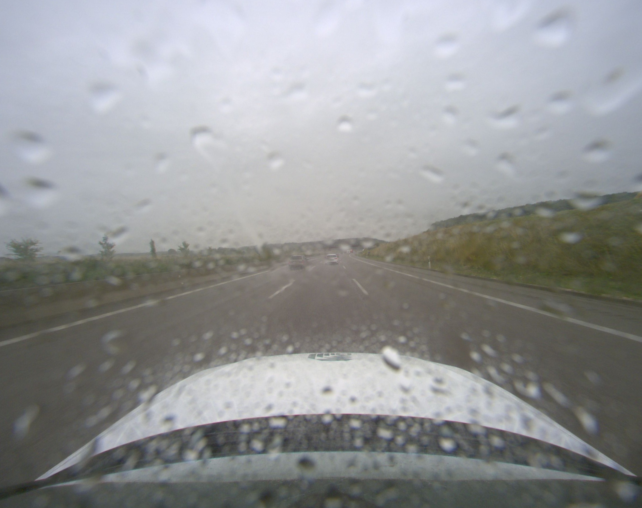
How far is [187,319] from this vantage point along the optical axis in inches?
250

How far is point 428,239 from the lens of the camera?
4265 cm

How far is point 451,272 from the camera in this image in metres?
18.9

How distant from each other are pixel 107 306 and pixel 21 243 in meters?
33.4

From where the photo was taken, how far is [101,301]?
27.2 feet

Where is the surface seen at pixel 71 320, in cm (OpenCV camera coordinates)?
(-594, 155, 646)

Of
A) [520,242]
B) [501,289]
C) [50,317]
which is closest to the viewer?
[50,317]

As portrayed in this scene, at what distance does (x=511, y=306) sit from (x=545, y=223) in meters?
16.3

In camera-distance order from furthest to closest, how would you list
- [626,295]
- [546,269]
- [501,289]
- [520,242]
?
[520,242] > [546,269] > [501,289] > [626,295]

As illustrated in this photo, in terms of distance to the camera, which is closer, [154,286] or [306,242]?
[154,286]

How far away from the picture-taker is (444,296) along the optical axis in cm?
902

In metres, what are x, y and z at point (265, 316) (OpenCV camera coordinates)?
(-1.35, 1.50, 6.49)

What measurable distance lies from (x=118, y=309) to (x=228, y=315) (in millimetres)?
3384

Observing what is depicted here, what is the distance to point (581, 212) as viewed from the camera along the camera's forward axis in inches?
679

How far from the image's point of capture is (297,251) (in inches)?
948

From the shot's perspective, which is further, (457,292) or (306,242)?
(306,242)

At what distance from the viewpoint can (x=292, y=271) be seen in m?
24.2

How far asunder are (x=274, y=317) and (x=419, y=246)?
39928 mm

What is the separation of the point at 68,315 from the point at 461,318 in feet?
32.0

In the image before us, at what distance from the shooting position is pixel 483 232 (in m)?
26.4

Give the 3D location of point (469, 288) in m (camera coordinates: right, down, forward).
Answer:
(6.10, 1.38, 10.79)

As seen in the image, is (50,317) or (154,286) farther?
(154,286)

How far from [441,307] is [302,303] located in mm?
3938
